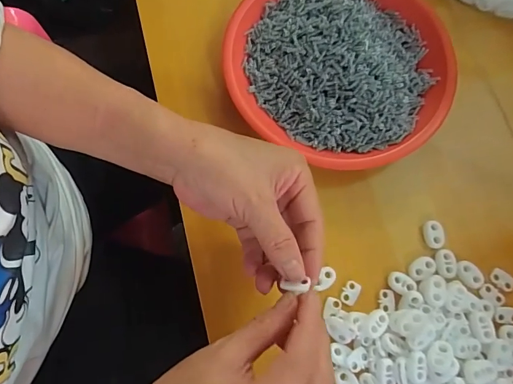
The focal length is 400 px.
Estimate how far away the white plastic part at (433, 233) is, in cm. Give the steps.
Endpoints: (433, 220), (433, 250)
Actual span ≈ 2.4 cm
Span in the image = 250 - 220 = 30 px
Distance = focal length × actual span / span in the image = 400 × 2.4 / 30 = 32.0 cm
